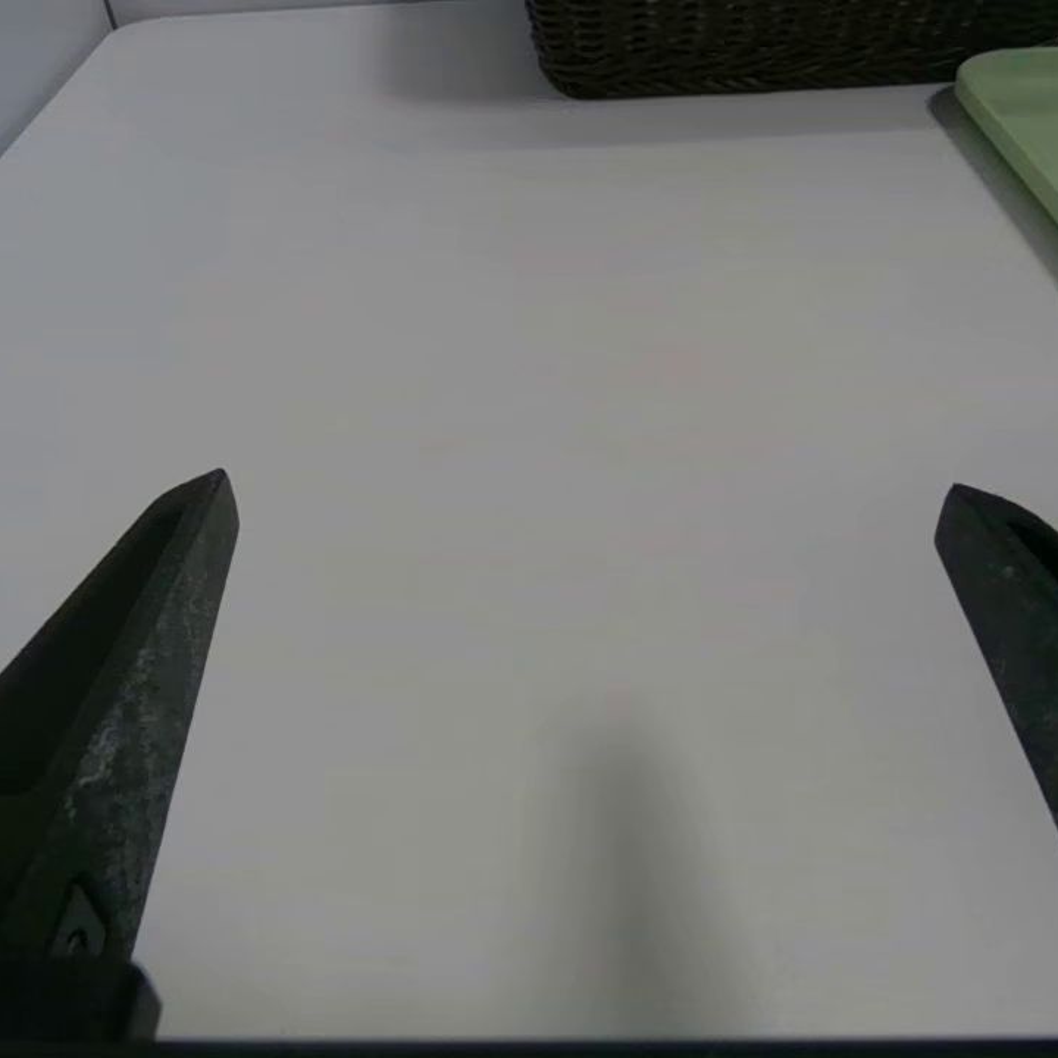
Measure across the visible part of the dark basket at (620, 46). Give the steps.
Real size ≈ 20.3 cm
Edges: (537, 49), (995, 49)
Size in the image = 995 - 537 = 458 px
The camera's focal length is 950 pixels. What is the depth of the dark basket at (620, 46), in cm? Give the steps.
Distance from the camera = focal length × real size / size in the image = 950 × 20.3 / 458 = 42.1 cm
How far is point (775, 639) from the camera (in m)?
0.212
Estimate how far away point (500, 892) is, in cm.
17.5
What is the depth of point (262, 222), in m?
0.369
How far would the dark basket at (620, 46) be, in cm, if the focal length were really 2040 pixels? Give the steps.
Distance from the camera = focal length × real size / size in the image = 2040 × 20.3 / 458 = 90.4 cm
